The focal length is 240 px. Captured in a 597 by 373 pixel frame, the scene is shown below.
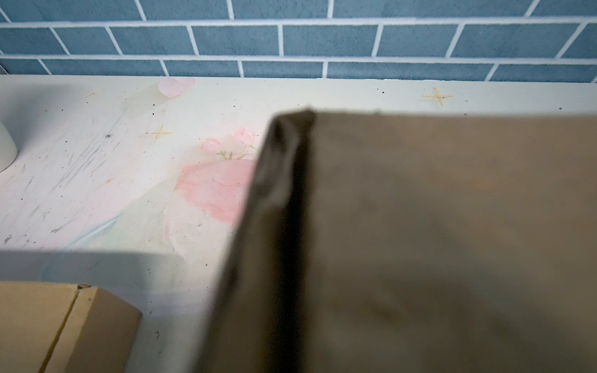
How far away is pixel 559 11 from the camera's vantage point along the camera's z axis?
0.313m

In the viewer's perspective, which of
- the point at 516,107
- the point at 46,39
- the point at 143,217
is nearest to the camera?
the point at 143,217

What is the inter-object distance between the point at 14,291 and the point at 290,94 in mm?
299

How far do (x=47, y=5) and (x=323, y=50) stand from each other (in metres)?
0.387

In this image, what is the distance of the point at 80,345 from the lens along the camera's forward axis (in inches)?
4.15

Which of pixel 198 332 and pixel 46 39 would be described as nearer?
pixel 198 332

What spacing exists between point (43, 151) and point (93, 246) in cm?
16.5

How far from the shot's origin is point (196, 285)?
170 mm

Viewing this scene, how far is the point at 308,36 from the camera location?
0.348 metres

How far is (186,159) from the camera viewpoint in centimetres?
25.3

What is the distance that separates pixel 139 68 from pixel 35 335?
401 millimetres

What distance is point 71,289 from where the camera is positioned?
118 mm

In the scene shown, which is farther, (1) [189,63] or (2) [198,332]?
(1) [189,63]

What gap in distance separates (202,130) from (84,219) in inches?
5.61

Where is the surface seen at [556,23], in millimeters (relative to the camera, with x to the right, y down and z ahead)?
(287, -168, 321)

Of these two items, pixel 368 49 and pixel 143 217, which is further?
pixel 368 49

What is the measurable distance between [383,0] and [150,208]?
0.334 metres

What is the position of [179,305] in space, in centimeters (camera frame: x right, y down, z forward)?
(-8.7, 8.1, 16.1)

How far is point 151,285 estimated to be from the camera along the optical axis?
170mm

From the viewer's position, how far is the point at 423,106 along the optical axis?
304 millimetres

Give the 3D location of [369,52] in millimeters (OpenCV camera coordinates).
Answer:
(93, -164, 355)

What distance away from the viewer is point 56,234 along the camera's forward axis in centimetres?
19.7

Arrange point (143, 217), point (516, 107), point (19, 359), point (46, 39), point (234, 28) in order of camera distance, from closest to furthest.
point (19, 359), point (143, 217), point (516, 107), point (234, 28), point (46, 39)
